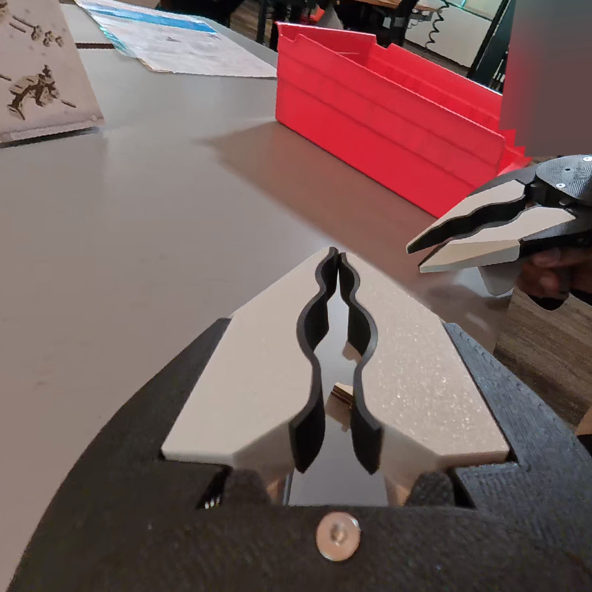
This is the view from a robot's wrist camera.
[request] depth of the red bin at x=380, y=117
(A) 14 inches (B) 69 inches (C) 31 inches (D) 7 inches
[reply] A
[request] depth of the surface at x=287, y=256
(A) 1 inch (B) 11 inches (C) 6 inches (D) 3 inches
[reply] B
[request] depth of the surface at x=403, y=70
(A) 20 inches (B) 35 inches
[reply] A
[request] depth of the surface at x=183, y=20
(A) 55 inches (B) 28 inches
[reply] B
